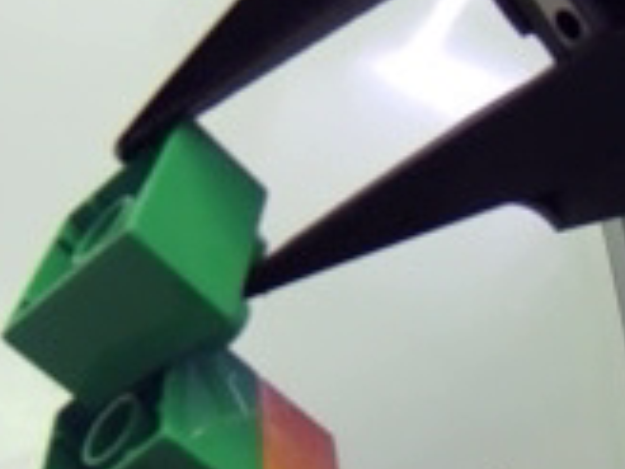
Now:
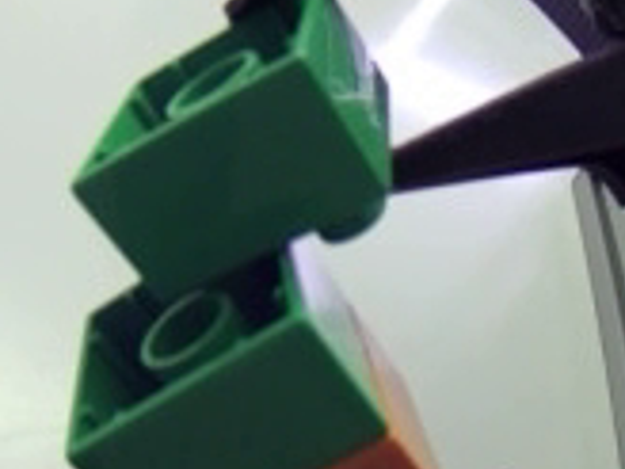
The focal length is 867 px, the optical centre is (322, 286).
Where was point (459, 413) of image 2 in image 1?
[479, 413]
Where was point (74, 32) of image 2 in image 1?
[79, 58]
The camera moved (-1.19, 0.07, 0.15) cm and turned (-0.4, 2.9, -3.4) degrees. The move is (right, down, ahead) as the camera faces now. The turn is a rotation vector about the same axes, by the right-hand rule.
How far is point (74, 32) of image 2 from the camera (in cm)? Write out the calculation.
In image 1: (79, 58)
Lens distortion: too large to triangulate
Depth by eye ≈ 38.3 cm
